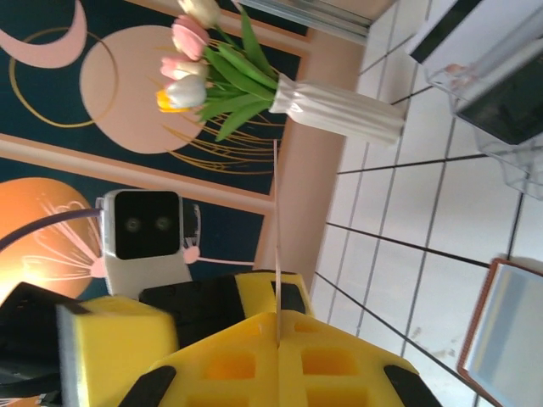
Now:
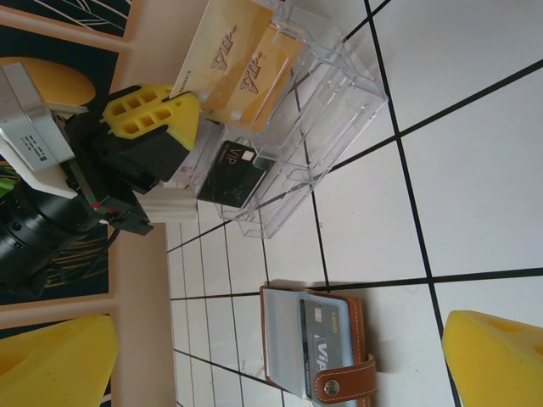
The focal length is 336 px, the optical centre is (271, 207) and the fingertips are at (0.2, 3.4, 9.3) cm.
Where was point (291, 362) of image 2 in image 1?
[525, 380]
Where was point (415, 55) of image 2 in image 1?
out of view
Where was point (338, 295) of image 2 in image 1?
out of view
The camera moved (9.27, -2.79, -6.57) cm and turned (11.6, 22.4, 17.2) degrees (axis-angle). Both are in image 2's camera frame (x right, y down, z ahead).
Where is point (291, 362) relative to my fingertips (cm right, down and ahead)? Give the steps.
Match in image 1: (525, 380)
Lens distortion: small
Corrected for the turn = (525, 380) rotated by (-11.6, -22.4, -17.2) degrees = (416, 368)
Disparity in x = 416 - 291 = 125 px
Pixels from centre = 416 - 271 = 145 px
Depth = (focal length × move right - pixels from centre × move ahead) / disparity = (336 × 9.27 - 145 × (-6.57)) / 125 = (3114.72 - (-952.65)) / 125 = 4067.37 / 125 = 32.5 cm
Right of the camera = (x - centre x) × depth / focal length = (291 - 271) × 32.5 / 336 = 1.9 cm
Down from the camera = (y - centre y) × depth / focal length = (362 - 207) × 32.5 / 336 = 15.0 cm
From the fingertips = (right, down, depth) - fingertips = (1.9, 15.0, 32.5) - (0.2, 3.4, 9.3) = (1.7, 11.6, 23.2) cm
Is that point where the fingertips would close? no
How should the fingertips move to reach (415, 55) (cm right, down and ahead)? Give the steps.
Match in image 1: out of view, so can't triangulate
Depth by eye ≈ 22.3 cm
Right of the camera ≈ 9.7 cm
Down from the camera ≈ -10.2 cm
From the fingertips = (right, down, depth) - fingertips = (9.7, -10.2, 22.3) - (0.2, 3.4, 9.3) = (9.5, -13.6, 13.0) cm
Is that point where the fingertips would close? no
